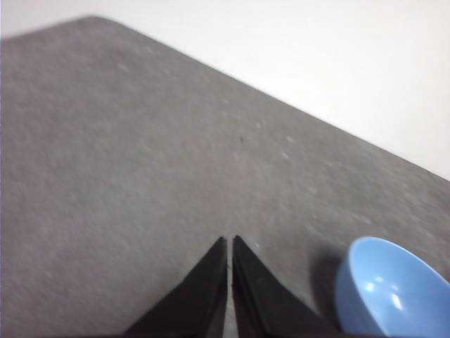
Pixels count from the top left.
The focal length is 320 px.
(1) how far should the hand go to the side and up or down to be in front of the blue bowl seen at column 389, row 295
Give it in cm.
Solution: right: 15.2cm, down: 15.0cm
(2) What's the along-axis gap between the gripper tips and the blue bowl seen at column 389, row 295 (cm)?
Solution: 14.1cm
